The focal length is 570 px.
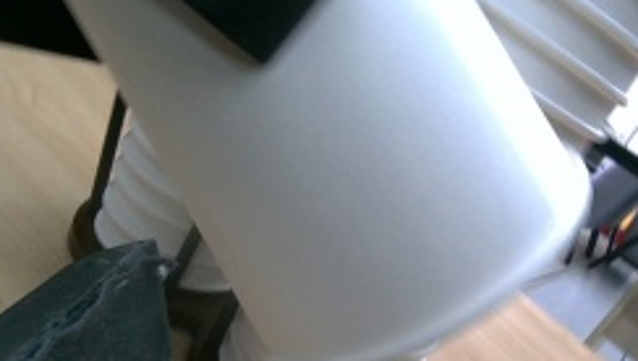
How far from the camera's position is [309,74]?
8.5cm

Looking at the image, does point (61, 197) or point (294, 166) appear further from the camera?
point (61, 197)

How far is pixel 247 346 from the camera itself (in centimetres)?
23.9

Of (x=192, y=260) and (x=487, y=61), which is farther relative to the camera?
(x=192, y=260)

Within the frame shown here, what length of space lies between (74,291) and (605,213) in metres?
3.767

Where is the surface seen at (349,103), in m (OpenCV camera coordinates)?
(0.005, -0.011, 0.086)

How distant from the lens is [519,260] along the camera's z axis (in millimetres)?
92

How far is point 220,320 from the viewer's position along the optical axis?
261mm

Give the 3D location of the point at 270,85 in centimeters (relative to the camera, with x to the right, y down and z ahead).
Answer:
(-0.7, -1.4, 8.6)

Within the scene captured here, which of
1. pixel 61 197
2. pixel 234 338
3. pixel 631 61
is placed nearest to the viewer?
pixel 631 61

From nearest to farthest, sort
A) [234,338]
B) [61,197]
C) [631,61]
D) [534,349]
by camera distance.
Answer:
1. [631,61]
2. [234,338]
3. [61,197]
4. [534,349]

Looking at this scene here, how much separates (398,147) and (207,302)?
0.221 metres

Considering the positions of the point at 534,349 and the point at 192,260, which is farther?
the point at 534,349

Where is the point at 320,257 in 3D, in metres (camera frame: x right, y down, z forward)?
(0.000, 0.013, 0.095)

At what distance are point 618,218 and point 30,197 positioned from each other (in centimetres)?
375.5

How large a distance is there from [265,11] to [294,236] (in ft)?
0.118

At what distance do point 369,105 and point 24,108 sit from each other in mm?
377

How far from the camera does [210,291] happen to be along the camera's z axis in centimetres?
29.2

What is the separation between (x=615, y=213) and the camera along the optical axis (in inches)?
134.01

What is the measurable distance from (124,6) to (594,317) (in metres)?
2.947

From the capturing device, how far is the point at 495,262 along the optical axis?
0.302ft

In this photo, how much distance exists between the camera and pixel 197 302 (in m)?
0.285

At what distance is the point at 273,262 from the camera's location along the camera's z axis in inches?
3.91
